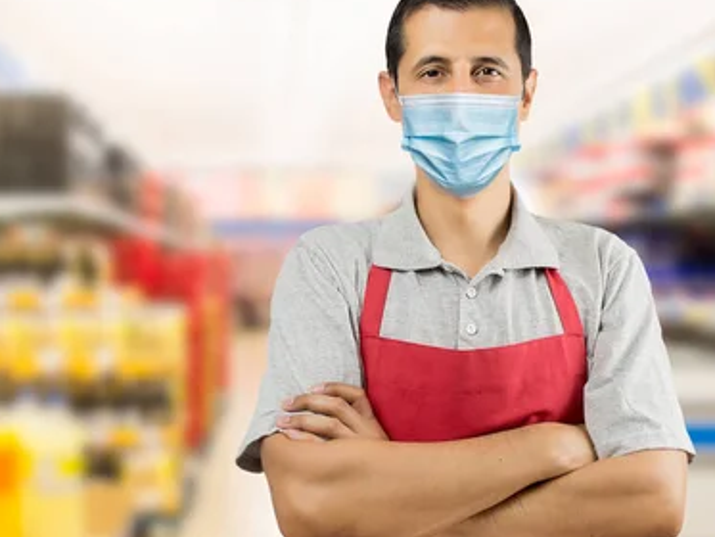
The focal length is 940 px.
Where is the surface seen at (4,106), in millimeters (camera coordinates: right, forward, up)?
(-1066, 2780, 490)

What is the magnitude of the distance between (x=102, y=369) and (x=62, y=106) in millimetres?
961

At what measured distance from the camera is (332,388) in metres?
1.06

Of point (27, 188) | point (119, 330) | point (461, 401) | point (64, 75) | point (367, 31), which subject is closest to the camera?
point (461, 401)

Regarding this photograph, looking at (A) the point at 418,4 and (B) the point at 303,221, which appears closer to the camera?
(A) the point at 418,4

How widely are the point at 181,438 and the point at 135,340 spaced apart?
1.00 meters

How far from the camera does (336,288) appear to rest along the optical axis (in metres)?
1.13

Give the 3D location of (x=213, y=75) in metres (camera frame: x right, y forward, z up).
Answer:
(-1.58, 10.19, 2.11)

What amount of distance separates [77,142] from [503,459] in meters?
2.44

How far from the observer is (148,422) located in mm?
3777

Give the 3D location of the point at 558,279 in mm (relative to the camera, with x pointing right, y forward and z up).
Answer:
(241, 1141, -12)

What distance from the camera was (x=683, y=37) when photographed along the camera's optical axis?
7.01 m

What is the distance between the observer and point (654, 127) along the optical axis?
16.2 ft

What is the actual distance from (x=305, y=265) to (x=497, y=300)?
23 centimetres

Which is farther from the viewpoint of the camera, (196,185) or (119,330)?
(196,185)

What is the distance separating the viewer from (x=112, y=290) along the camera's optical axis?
335cm

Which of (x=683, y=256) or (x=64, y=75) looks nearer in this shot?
(x=683, y=256)

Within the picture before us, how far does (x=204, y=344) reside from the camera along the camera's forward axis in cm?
587

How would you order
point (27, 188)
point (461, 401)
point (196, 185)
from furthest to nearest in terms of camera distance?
point (196, 185), point (27, 188), point (461, 401)

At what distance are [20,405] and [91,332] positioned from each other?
0.56 m

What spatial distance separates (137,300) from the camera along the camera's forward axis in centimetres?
384

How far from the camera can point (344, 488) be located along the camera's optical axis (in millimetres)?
989

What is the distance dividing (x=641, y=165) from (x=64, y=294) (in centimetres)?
224
